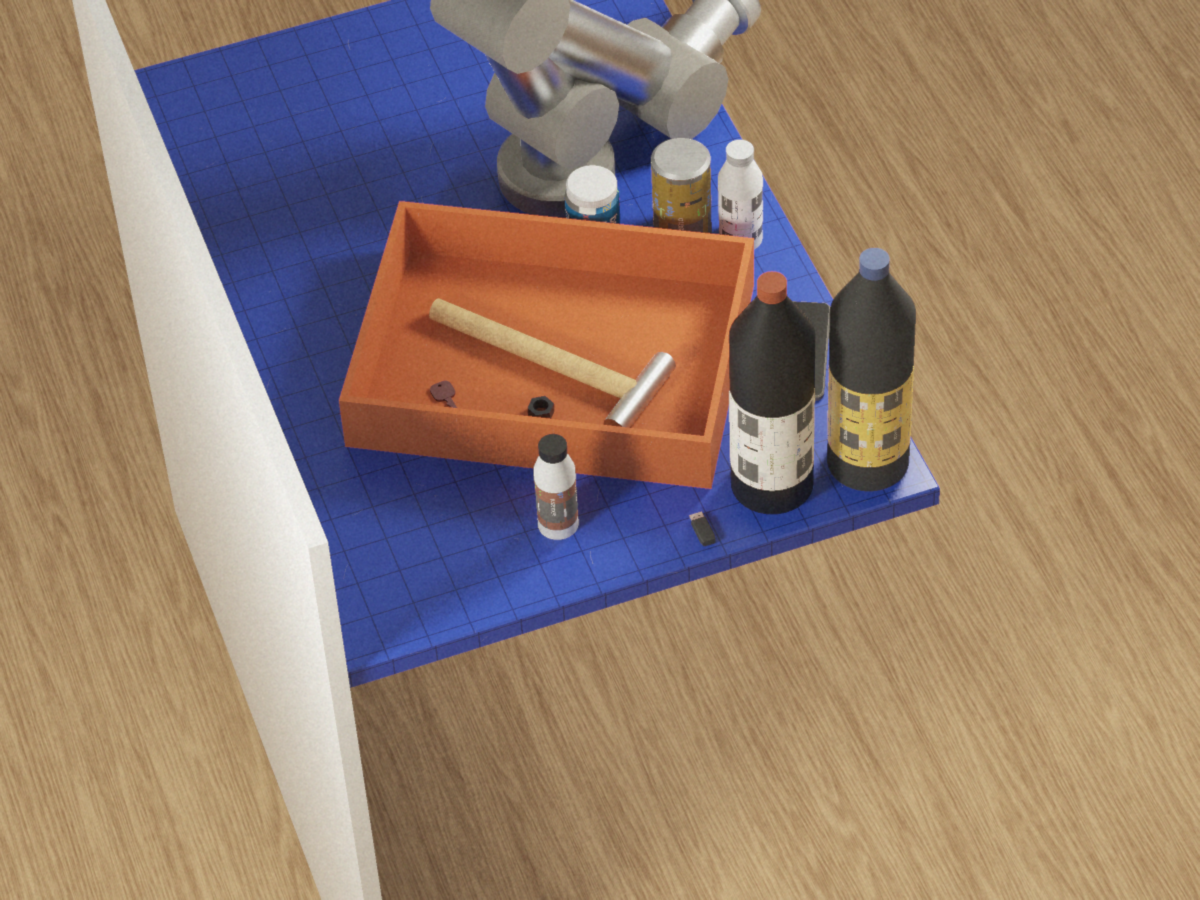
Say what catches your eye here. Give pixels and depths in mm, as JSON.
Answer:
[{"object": "nut", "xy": [541, 404], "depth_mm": 3837}, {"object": "key", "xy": [443, 393], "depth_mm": 3855}]

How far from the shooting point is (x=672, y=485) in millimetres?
3766

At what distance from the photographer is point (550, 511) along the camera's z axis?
12.105ft

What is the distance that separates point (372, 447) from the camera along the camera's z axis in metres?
3.81

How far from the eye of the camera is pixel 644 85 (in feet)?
13.06

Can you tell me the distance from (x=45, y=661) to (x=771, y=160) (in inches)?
52.51

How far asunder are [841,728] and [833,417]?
0.94m

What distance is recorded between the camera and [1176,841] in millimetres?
4420

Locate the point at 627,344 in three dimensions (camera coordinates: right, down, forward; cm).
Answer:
(3.0, -11.6, 389.6)

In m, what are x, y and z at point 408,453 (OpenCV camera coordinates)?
(-0.206, 0.004, 3.808)

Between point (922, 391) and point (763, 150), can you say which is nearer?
point (922, 391)

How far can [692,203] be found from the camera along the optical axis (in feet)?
12.89

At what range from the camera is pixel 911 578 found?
470.7cm

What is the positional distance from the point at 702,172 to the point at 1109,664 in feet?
3.49

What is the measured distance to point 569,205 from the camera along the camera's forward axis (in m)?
3.94

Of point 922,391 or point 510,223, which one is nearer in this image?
point 510,223

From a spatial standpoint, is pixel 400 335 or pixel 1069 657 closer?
pixel 400 335

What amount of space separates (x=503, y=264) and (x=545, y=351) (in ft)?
0.54
